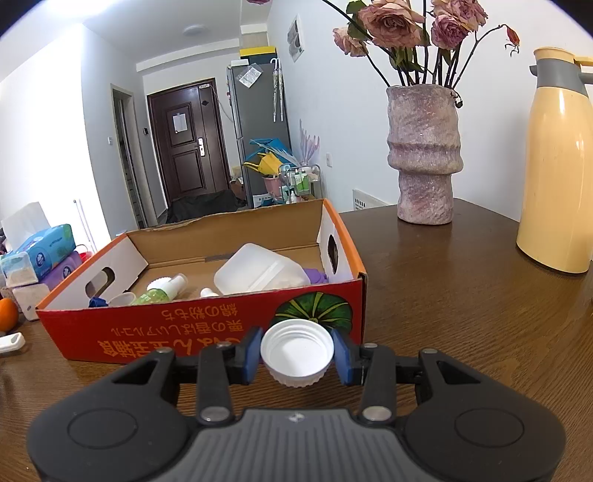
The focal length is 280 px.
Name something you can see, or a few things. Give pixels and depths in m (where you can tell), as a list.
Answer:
- green spray bottle (162,291): 0.291 m
- orange cardboard box (208,326): 0.192 m
- white bottle cap (296,350): 0.131 m
- yellow thermos (559,163)
- white plastic jug (259,270): 0.249 m

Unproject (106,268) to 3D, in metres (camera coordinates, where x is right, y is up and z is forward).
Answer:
(-0.275, -0.002, 0.327)

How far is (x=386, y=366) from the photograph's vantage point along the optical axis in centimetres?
8.0

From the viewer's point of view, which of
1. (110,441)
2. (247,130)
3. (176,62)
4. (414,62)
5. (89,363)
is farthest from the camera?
(176,62)

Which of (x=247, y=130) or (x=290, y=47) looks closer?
(x=290, y=47)

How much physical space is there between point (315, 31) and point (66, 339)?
1909 mm

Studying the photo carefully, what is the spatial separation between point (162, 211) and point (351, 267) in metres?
4.608

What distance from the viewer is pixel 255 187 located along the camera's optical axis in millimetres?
2918

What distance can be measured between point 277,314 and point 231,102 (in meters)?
3.002

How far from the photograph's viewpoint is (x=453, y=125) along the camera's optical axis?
353mm

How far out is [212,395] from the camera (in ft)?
0.205

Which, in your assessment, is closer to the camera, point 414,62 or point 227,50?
point 414,62

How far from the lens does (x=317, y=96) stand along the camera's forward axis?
1.617 m

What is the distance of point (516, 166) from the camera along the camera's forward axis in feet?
1.461

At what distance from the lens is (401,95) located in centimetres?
35.6

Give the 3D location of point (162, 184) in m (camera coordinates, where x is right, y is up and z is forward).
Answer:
(-2.308, 1.402, 4.151)

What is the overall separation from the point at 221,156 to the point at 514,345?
471.0 centimetres

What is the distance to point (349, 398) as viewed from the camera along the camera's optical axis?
17.6 centimetres
